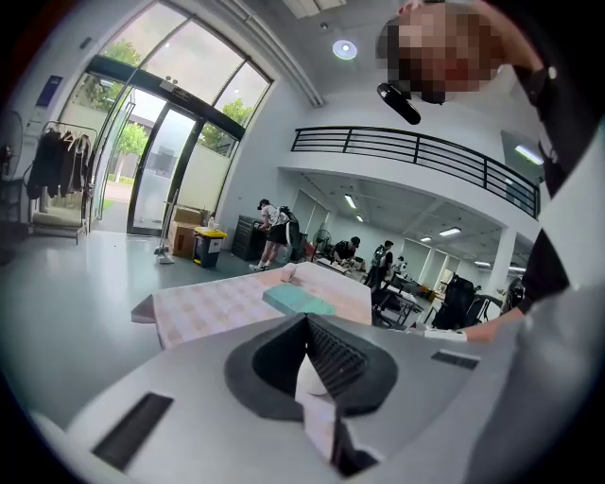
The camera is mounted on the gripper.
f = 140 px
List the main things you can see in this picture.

There is a table with a pink and white checked cover, a flat teal item, a clothes rack, a bin, glass doors, a balcony railing and several people.

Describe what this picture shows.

A wide-angle view over a gripper shows a bright, high-ceilinged workspace with a checked-cloth table in front, people working further back, tall glass doors on the left and a railed balcony above.

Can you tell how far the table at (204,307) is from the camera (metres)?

The camera is 0.37 metres from the table at (204,307).

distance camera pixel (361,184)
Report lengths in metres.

It's about 3.43 metres away.

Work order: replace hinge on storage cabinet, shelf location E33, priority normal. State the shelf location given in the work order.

The shelf location is E33.

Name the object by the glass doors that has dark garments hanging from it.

It is a clothes rack.

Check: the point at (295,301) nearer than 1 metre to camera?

Yep

